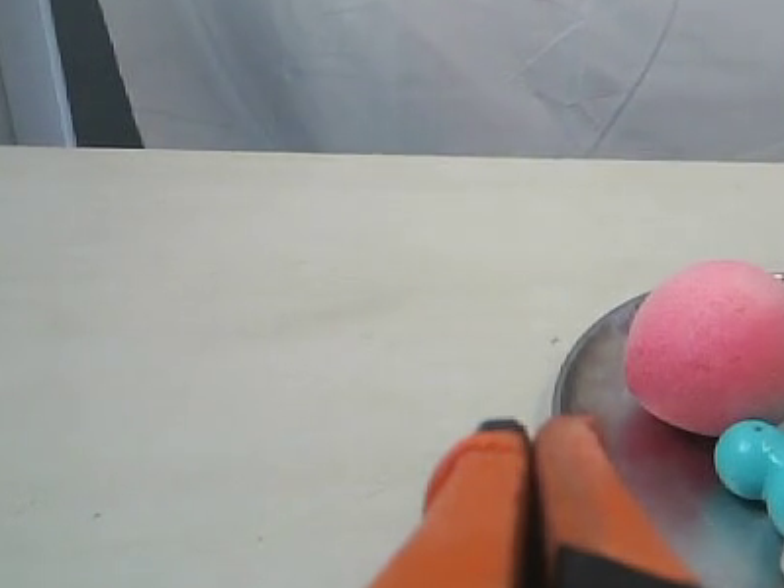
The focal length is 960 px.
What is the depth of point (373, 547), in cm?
37.1
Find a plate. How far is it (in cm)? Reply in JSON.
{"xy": [722, 534], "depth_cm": 38.1}
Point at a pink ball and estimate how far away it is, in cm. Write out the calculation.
Position in the image: (718, 351)
Endpoints: (719, 261), (719, 434)
Size in the image = 434 − 261 = 173 px
Actual size ≈ 7.5 cm
Distance from the camera = focal length × actual size ÷ size in the image = 960 × 7.5 ÷ 173 = 41.6 cm
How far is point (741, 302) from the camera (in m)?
0.411
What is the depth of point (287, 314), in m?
0.515
